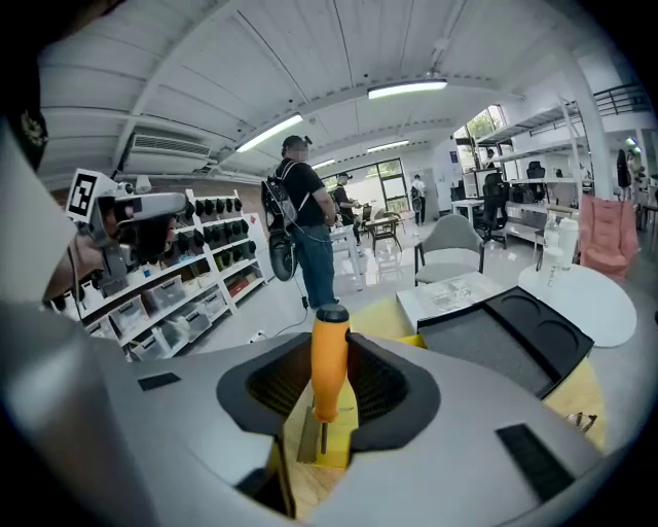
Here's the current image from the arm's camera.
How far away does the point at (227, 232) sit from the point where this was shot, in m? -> ~2.366 metres.
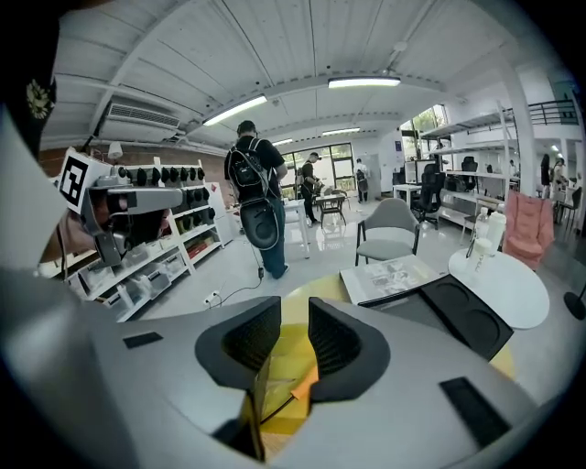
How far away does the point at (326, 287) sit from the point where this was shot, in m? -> ~0.398 metres.
